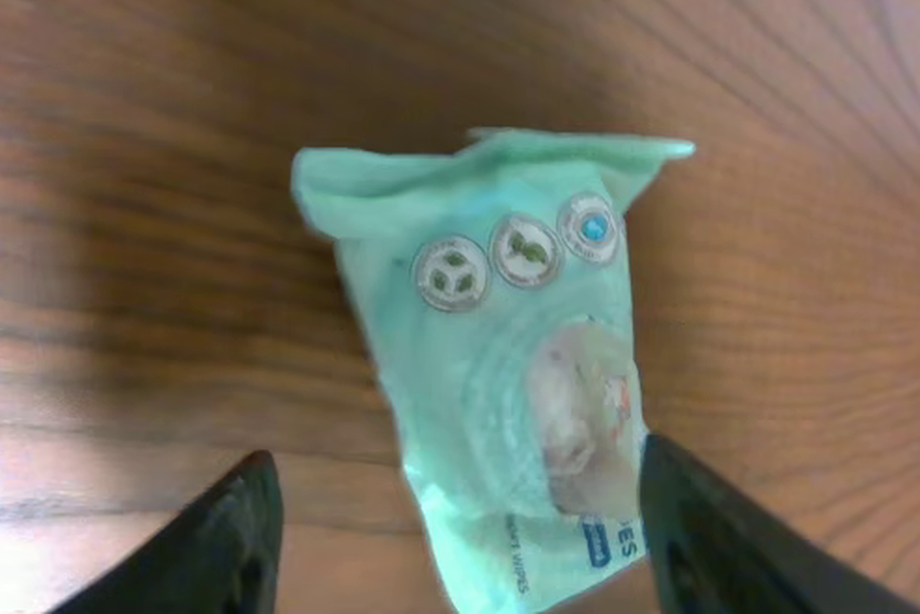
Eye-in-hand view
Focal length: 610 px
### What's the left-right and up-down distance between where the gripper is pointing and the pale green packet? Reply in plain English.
1 cm right and 3 cm up should do it.

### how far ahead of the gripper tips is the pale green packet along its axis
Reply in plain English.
About 3 cm along the axis.

